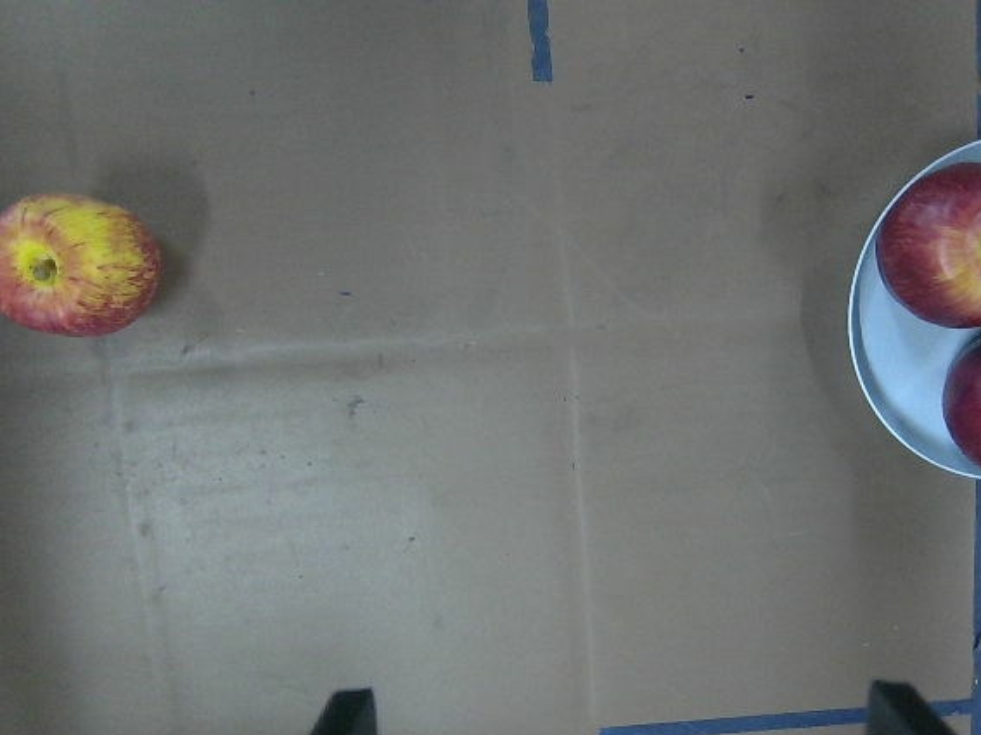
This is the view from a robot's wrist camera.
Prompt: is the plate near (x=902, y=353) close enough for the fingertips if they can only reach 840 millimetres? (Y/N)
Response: Y

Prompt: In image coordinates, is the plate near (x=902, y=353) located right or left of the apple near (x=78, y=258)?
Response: Right

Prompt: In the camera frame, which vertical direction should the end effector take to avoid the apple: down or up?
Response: Down

